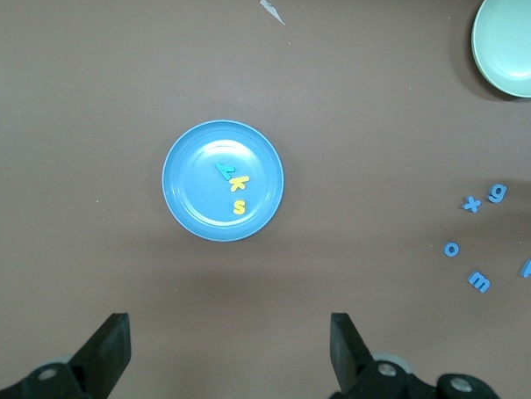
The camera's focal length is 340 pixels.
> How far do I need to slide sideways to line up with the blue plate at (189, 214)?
Relative to the jaws, the side-to-side position of the blue plate at (189, 214) is 9.6cm to the left.
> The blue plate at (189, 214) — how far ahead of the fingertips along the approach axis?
Measured along the approach axis, the fingertips are short of the blue plate at (189, 214) by 40.3cm.
